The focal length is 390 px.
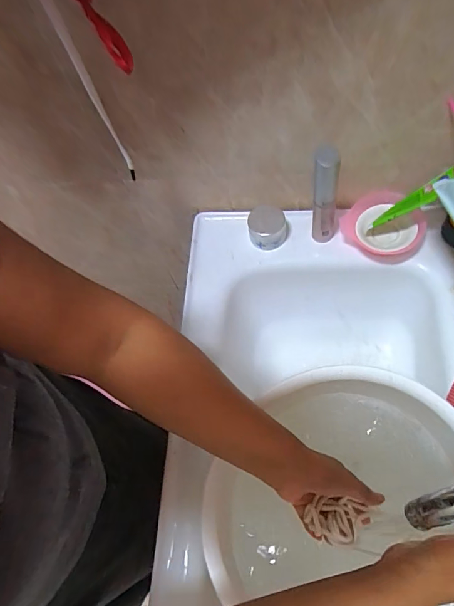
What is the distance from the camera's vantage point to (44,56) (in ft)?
1.70

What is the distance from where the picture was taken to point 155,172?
24.99 inches

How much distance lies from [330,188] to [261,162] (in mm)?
121

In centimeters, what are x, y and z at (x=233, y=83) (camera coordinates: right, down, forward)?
(1.5, -24.7, 49.4)

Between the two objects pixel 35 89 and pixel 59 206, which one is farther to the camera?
pixel 59 206

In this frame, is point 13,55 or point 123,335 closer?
point 123,335

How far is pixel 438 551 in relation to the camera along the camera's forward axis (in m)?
0.28

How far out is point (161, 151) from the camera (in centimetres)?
60.1

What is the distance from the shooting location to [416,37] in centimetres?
42.5

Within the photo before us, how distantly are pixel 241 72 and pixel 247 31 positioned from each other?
1.51 inches

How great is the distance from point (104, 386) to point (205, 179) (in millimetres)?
382

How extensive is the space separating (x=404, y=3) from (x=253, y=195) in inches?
12.13

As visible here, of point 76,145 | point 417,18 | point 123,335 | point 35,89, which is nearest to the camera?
point 123,335

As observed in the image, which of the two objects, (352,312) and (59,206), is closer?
(352,312)

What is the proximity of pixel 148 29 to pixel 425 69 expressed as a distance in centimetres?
30.4

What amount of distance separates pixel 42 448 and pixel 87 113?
42.8cm

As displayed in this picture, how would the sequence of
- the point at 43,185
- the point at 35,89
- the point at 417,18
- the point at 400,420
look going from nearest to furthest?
the point at 417,18
the point at 400,420
the point at 35,89
the point at 43,185

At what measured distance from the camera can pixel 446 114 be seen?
0.50 metres

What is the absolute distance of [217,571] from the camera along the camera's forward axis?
1.408 feet

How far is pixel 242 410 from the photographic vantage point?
37.5 centimetres

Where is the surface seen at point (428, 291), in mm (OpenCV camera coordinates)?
(311, -12, 574)

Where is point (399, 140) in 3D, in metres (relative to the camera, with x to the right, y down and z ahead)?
(0.241, -0.215, 0.543)

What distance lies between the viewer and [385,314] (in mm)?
626
